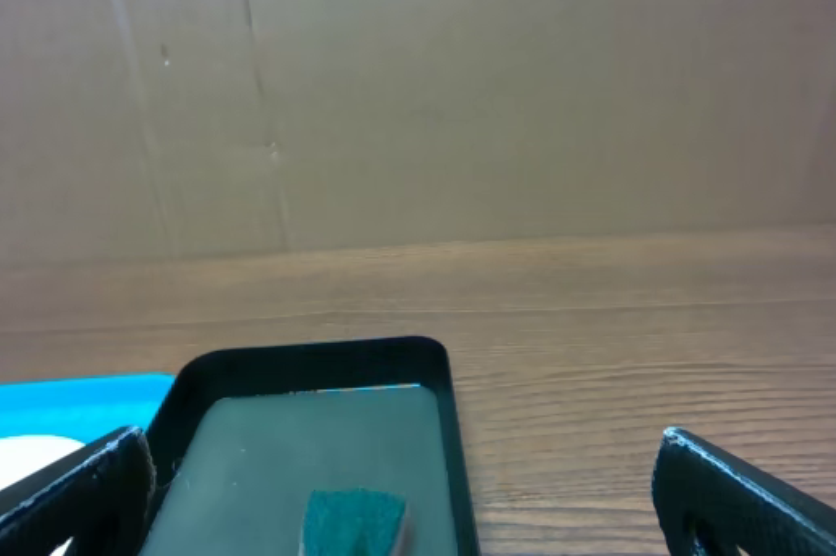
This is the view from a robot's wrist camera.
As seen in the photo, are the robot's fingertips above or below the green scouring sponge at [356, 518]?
above
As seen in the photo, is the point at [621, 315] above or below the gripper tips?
above
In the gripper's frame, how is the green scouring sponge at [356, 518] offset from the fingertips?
2.2 cm left, then 15.2 cm down, then 11.2 cm forward
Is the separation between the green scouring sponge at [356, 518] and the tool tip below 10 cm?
no
